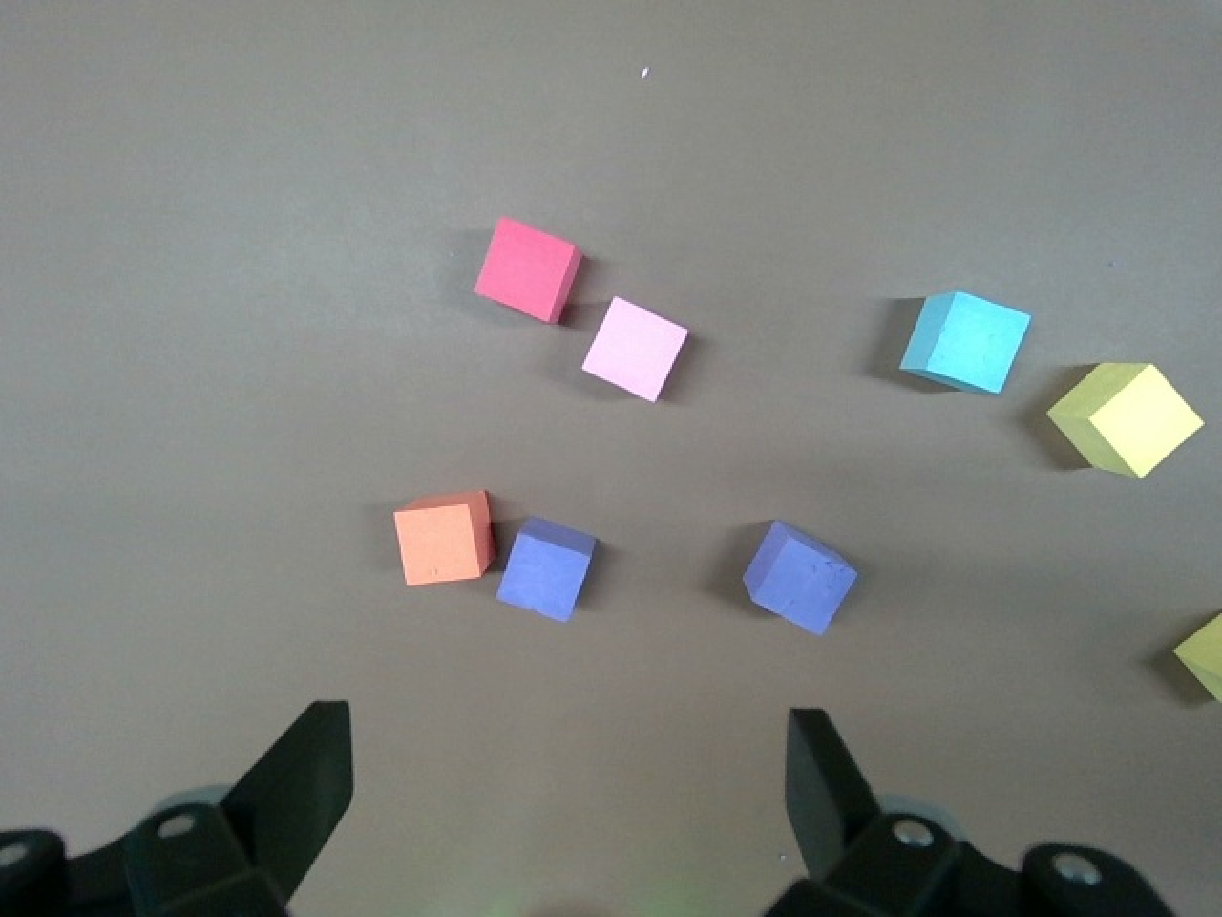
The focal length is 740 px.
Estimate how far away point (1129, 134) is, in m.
0.574
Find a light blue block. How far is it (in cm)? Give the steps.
Pixel: (965, 342)
Edges: (917, 326), (1015, 358)
Apparent size = √((1015 − 917)² + (358 − 326)²) = 103 px
Real size ≈ 7.4 cm
Depth = focal length × real size ÷ apparent size = 740 × 7.4 ÷ 103 = 53.2 cm
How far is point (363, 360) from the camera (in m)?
0.615
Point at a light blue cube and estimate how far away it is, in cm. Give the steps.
Pixel: (795, 577)
Edges: (757, 555), (841, 600)
Apparent size = √((841 − 757)² + (600 − 555)²) = 95 px
Real size ≈ 7.3 cm
Depth = focal length × real size ÷ apparent size = 740 × 7.3 ÷ 95 = 56.9 cm
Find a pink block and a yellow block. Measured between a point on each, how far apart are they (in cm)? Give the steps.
Pink block: pixel (527, 272), depth ≈ 54.3 cm
Yellow block: pixel (1121, 415), depth ≈ 54.9 cm
Gap across the image ≈ 45.5 cm
Depth gap = 54.9 − 54.3 = 0.6 cm
Straight-line distance = √(gap across the image² + depth gap²) = √(45.5² + 0.6²) = 45.5 cm
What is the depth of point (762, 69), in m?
0.572
